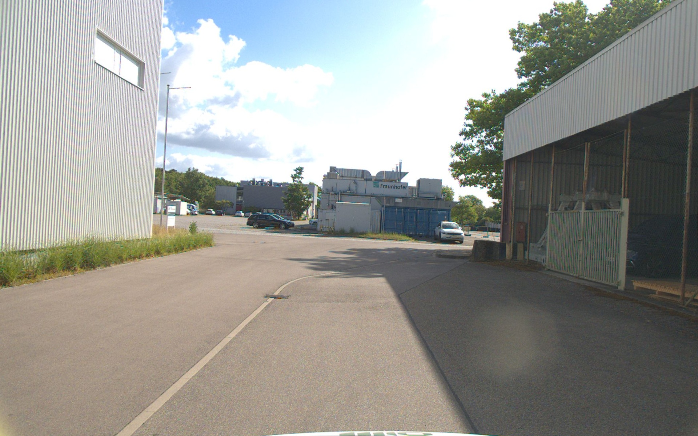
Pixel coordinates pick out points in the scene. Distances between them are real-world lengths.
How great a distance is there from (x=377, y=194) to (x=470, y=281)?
43560mm

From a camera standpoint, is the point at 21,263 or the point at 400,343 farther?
the point at 21,263

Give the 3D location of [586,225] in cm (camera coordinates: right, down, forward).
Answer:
(634, 30, 1605)

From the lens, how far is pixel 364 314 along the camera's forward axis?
972 centimetres

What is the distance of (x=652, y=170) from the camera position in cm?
2398

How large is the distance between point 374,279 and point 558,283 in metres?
4.66

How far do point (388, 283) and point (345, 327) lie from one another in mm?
5603

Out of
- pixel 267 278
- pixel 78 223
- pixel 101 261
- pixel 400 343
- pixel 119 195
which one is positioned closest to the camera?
pixel 400 343

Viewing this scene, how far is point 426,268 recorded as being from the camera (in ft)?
62.4

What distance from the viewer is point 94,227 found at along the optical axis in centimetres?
1882

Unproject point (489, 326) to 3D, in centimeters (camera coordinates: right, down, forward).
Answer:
(197, 157, 863)

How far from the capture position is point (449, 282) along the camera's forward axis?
14.6 meters

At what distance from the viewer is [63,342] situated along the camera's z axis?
22.2 ft

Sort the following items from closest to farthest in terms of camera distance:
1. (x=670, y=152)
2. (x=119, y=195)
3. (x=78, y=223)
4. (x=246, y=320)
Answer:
(x=246, y=320)
(x=78, y=223)
(x=119, y=195)
(x=670, y=152)

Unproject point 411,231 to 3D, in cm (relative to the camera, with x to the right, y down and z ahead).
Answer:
(507, 143, 5246)

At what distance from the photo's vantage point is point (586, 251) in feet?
52.4

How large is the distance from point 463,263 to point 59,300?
14.8 meters

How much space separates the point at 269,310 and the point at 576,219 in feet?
34.1

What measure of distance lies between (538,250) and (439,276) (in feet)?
24.9

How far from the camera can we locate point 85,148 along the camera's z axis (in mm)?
17835

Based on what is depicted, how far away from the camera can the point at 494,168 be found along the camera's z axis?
32.1 m

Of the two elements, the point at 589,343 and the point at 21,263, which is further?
the point at 21,263

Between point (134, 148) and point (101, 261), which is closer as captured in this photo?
point (101, 261)
